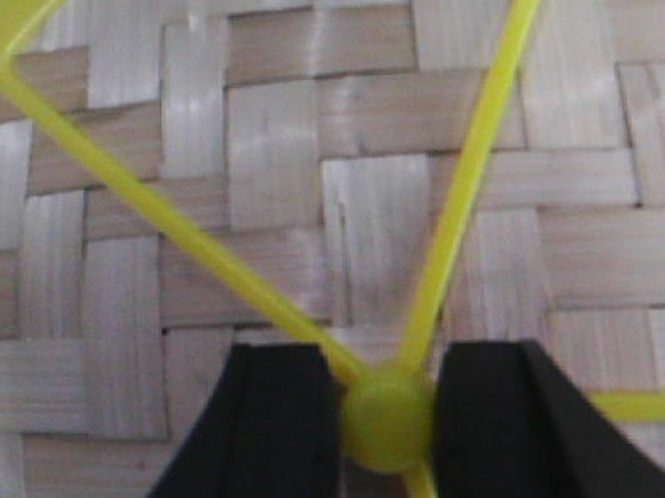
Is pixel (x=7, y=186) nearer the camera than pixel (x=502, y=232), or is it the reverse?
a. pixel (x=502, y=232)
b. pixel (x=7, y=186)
a

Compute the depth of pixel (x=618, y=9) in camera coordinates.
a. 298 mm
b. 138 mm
b

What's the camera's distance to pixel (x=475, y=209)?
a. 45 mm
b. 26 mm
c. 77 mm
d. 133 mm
d

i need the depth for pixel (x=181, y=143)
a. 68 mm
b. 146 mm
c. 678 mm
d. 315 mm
b

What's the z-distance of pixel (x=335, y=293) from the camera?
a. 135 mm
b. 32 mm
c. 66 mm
a

